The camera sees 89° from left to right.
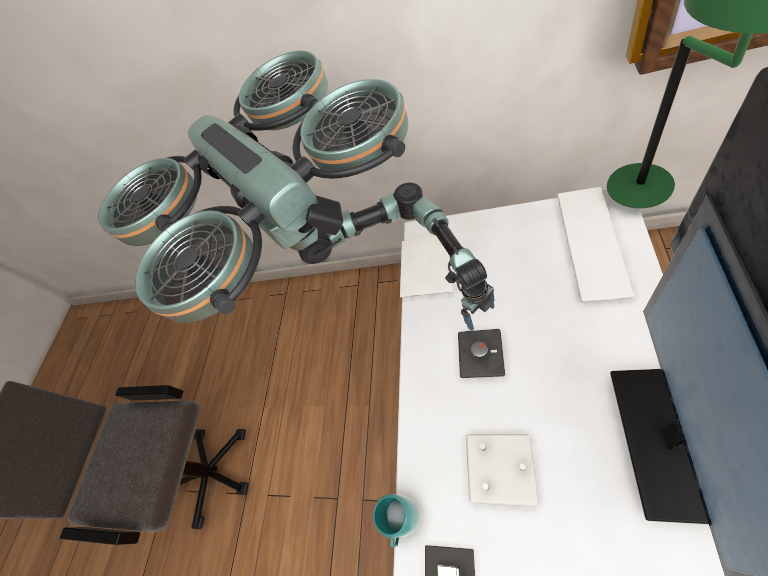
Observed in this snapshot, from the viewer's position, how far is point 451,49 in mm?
1397

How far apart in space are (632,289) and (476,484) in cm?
76.6

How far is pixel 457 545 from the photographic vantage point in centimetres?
104.3

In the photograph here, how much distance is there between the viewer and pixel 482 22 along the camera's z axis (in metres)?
1.32

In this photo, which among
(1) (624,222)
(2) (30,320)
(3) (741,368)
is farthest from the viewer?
(2) (30,320)

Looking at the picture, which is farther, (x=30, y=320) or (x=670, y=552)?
(x=30, y=320)

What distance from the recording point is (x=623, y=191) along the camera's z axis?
4.429ft

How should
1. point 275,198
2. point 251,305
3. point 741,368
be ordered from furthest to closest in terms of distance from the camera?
point 251,305 → point 275,198 → point 741,368

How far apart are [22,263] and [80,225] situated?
0.91m

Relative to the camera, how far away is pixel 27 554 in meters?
2.27

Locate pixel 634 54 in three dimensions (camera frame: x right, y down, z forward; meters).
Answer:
(0.803, -0.749, 1.256)

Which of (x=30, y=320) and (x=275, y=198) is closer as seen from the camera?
(x=275, y=198)

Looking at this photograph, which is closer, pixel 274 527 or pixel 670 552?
pixel 670 552

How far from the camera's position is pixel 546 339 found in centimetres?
123.6

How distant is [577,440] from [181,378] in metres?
2.38

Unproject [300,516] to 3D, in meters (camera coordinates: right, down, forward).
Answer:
(-0.408, 1.116, 1.913)

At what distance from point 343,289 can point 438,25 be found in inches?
61.11

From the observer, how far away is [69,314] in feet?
10.69

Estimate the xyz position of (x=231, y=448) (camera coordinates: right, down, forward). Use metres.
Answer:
(-0.859, 0.904, 2.205)

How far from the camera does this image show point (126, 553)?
209.2cm

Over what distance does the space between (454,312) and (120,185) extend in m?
1.07

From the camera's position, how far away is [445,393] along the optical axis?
4.099 ft

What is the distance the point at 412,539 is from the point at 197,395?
185.7 centimetres
